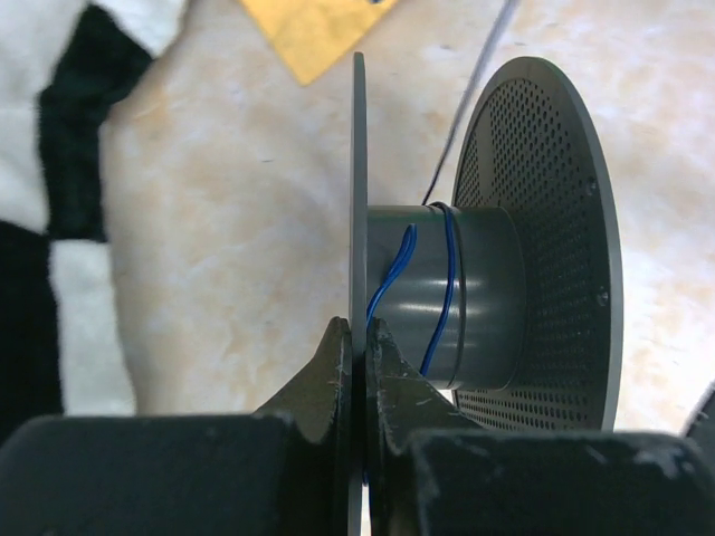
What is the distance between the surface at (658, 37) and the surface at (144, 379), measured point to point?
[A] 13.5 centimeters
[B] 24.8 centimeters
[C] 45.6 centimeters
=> [C] 45.6 centimeters
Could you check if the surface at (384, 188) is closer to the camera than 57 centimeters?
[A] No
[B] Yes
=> [B] Yes
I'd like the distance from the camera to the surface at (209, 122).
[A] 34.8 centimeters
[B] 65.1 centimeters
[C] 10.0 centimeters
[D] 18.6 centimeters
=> [A] 34.8 centimeters
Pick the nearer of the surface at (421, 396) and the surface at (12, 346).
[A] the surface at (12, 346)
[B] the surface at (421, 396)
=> [B] the surface at (421, 396)
